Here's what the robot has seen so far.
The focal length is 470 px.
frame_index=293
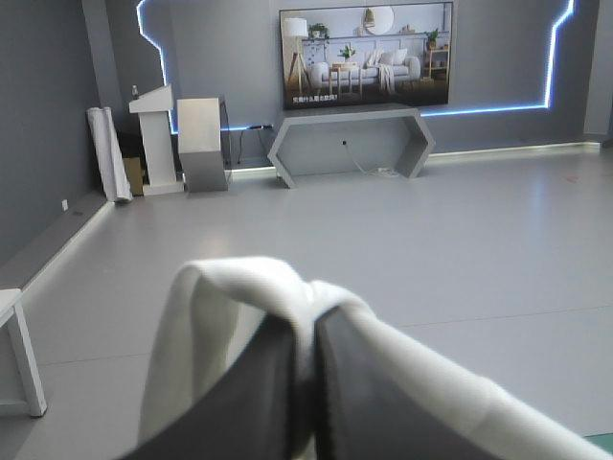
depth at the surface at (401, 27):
4.98 m
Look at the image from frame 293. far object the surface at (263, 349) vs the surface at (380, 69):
the surface at (380, 69)
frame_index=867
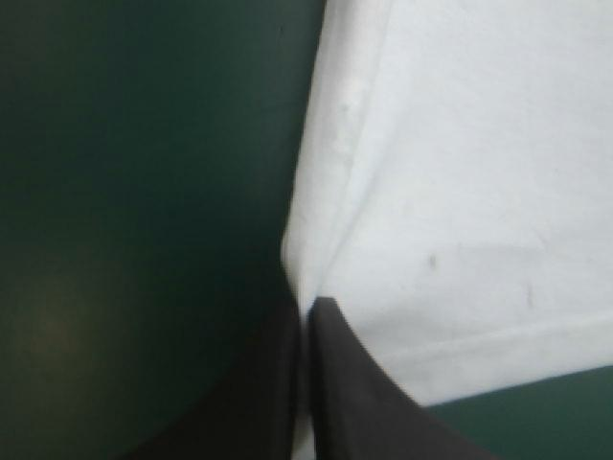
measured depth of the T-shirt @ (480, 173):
0.19 m
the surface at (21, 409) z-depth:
0.18 m
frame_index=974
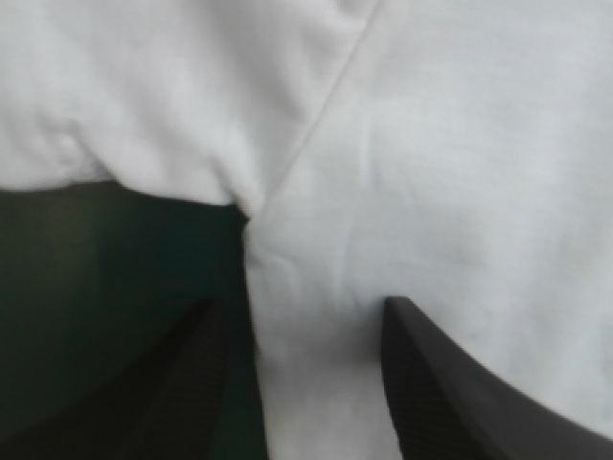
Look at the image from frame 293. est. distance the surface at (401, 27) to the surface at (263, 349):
5.35 m
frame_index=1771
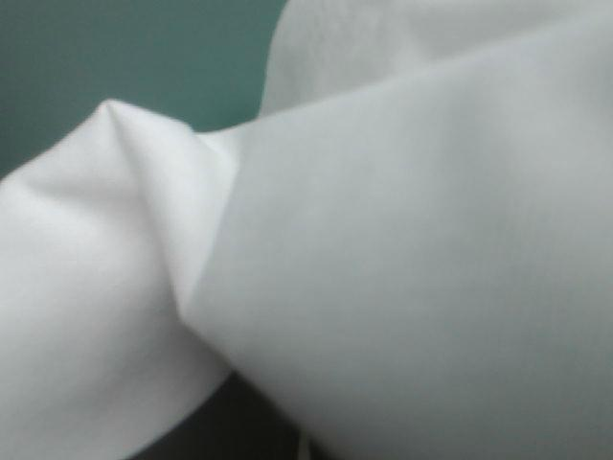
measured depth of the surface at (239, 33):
0.12 m
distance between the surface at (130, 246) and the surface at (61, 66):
0.05 m
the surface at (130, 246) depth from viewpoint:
0.10 m
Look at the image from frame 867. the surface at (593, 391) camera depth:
0.19 m
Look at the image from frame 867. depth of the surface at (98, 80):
0.19 m
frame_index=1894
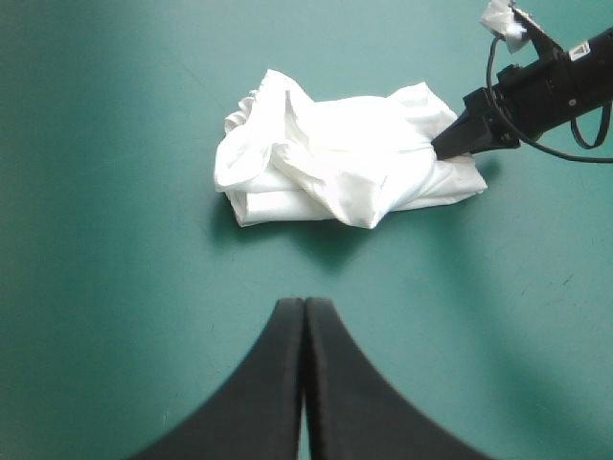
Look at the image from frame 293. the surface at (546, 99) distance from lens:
5.25 m
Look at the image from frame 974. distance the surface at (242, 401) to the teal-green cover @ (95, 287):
0.05 m
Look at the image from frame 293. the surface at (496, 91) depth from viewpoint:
5.20 m
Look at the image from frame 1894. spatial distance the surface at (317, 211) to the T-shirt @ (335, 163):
0.05 m
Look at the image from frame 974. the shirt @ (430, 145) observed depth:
0.12 m
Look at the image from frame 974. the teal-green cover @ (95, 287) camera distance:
0.12 m
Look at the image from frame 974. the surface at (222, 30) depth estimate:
0.11 m
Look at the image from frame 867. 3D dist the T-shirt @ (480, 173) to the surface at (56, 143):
0.17 m
